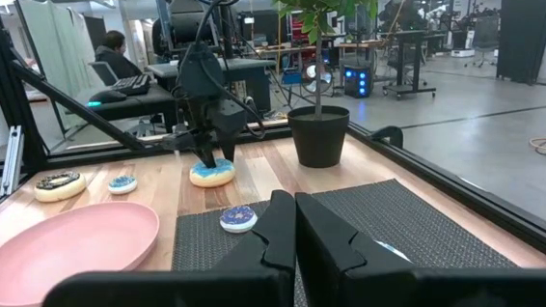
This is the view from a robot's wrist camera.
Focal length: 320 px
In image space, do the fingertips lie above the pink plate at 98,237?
Yes.
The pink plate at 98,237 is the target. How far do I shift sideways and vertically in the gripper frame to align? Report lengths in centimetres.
Left by 23.2 cm, down by 20.1 cm.
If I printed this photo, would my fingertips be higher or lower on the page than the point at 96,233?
Higher.
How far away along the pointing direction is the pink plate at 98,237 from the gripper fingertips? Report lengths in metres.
0.255 m.
